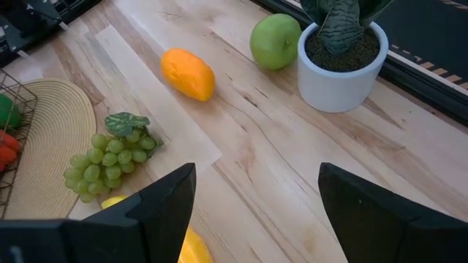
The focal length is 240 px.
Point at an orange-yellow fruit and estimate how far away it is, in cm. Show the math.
Pixel: (187, 73)
Endpoints: (178, 90), (197, 57)
Apparent size = sqrt((197 - 178)^2 + (90 - 57)^2) = 38 px
Actual size: about 5.5 cm
Distance from the camera = focal length * actual size / apparent size = 240 * 5.5 / 38 = 34.7 cm
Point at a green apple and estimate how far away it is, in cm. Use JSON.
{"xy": [275, 35], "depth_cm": 30.9}
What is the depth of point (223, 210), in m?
0.284
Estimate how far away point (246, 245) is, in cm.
26.1
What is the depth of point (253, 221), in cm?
27.1
